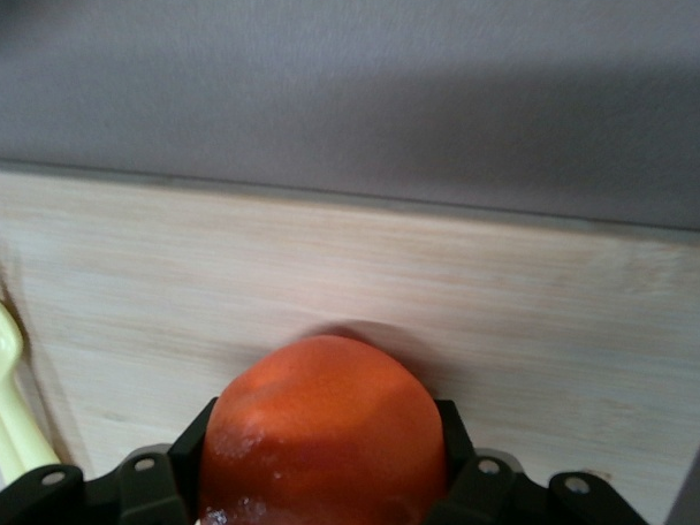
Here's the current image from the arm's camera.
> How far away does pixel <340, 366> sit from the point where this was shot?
The distance between the lens and pixel <340, 366> is 13.1 cm.
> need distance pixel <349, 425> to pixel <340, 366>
Measured point to point, pixel <349, 425> and pixel <340, 366> are 1.9 cm apart.
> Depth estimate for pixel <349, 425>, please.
From the viewpoint of this photo, pixel <349, 425> is 11.6 cm away.
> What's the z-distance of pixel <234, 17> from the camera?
Pixel <234, 17> sits 13.5 cm from the camera.
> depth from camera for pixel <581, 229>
From where the picture was taken, pixel <581, 229> is about 12.7 cm away.
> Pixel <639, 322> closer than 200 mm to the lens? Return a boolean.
true
